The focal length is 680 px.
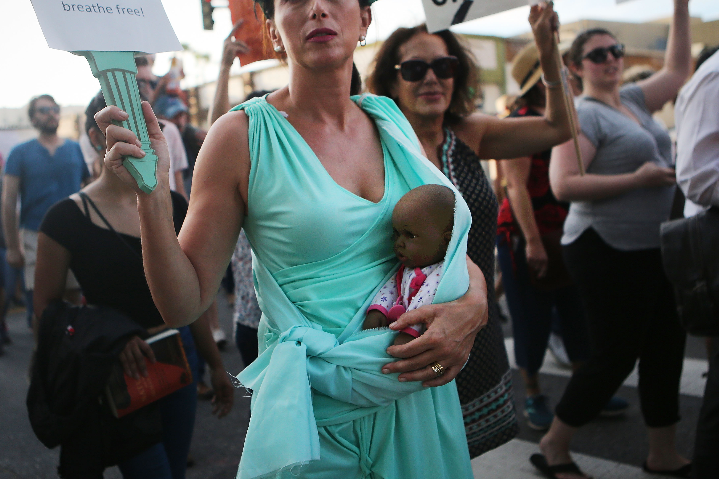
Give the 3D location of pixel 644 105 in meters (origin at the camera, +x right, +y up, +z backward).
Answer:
(1.67, 0.79, -4.04)

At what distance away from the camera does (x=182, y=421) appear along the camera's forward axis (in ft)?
8.88

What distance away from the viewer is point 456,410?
1.81 metres

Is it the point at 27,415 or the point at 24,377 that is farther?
the point at 24,377

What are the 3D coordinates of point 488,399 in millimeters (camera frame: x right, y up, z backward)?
(450, -559, -2401)

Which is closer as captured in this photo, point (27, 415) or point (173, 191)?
point (173, 191)

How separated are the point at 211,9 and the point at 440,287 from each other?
558 centimetres

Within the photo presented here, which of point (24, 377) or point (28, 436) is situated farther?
point (24, 377)

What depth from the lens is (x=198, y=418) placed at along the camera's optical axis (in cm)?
487

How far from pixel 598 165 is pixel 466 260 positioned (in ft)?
6.80

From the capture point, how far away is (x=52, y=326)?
99.0 inches

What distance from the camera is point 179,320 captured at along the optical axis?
161cm

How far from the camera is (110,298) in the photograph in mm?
2634

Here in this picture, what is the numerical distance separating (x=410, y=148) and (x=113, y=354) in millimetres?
1332

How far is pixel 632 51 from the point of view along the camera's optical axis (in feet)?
108

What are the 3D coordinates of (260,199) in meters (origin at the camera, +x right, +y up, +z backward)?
(-0.25, 0.10, -1.67)

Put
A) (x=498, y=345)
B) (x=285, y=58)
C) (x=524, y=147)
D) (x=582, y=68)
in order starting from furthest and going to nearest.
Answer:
(x=582, y=68) > (x=524, y=147) > (x=498, y=345) > (x=285, y=58)

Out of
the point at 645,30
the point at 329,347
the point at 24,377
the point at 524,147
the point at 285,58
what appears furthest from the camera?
the point at 645,30

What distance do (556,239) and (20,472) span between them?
147 inches

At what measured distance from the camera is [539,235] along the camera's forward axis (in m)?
4.39

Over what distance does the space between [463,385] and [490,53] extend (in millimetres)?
32710

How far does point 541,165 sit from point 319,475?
132 inches

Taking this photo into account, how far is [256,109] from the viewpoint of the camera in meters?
1.79
